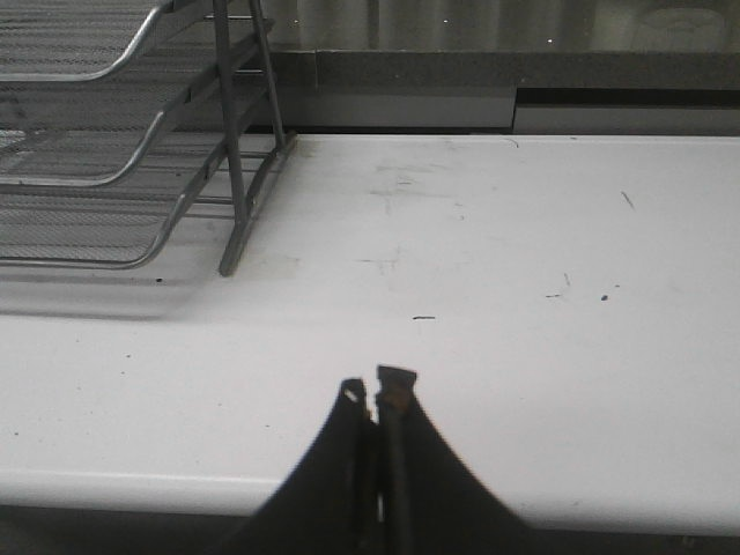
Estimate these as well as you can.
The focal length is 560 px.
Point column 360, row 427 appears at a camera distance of 9.1 centimeters.
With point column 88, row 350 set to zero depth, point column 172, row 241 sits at 10.6 centimeters.
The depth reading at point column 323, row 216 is 49.1 centimeters.
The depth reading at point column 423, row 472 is 7.8 centimeters.
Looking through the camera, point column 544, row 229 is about 46.5 centimeters away.
